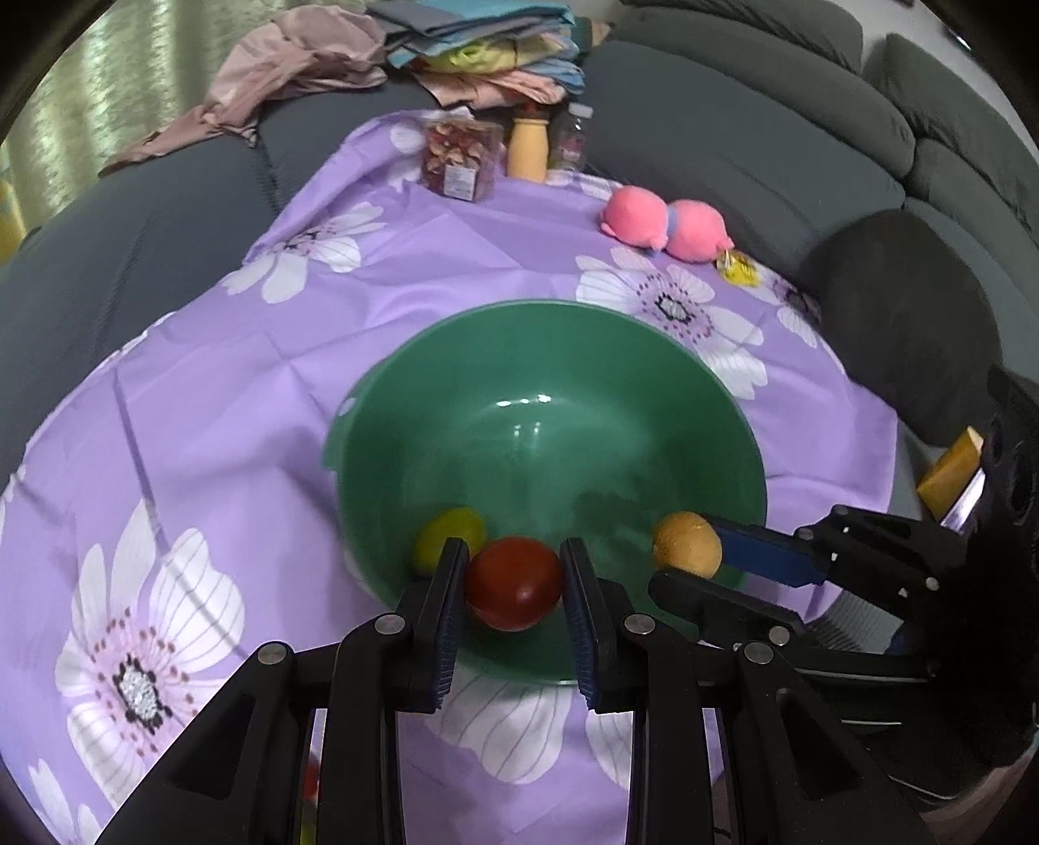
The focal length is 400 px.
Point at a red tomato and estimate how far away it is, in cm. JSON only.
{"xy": [513, 582], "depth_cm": 11.1}
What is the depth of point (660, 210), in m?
0.426
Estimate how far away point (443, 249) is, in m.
0.369
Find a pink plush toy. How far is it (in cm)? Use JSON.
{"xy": [687, 227], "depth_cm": 42.6}
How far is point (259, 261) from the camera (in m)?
0.365
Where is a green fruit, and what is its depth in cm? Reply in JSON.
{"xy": [463, 523], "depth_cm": 20.2}
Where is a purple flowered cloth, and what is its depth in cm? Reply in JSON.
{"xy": [214, 535], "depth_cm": 18.0}
